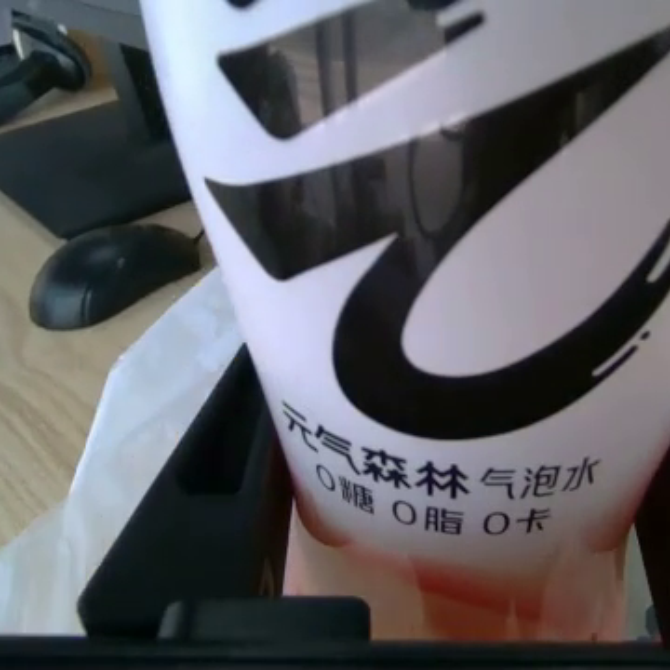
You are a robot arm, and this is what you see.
**Check the length of the mouse. Tell me briefly.**
83 mm, roughly.

**Before I do anything, I need to know how wide the mouse is. Tell me briefly.**
Just about 45 mm.

